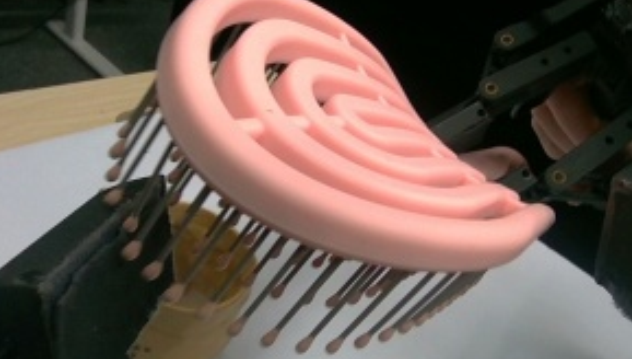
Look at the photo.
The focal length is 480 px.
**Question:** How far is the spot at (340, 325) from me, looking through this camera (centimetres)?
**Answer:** Close to 34.7 centimetres.

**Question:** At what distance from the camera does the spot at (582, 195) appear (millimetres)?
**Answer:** 167 millimetres from the camera.

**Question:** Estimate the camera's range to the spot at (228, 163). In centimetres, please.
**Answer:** 7.0 centimetres, roughly.

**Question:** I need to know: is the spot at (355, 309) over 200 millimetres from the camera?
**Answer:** Yes.

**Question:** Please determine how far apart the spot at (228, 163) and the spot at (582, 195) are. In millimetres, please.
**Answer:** I get 147 millimetres.

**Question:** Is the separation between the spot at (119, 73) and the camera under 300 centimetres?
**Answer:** Yes.

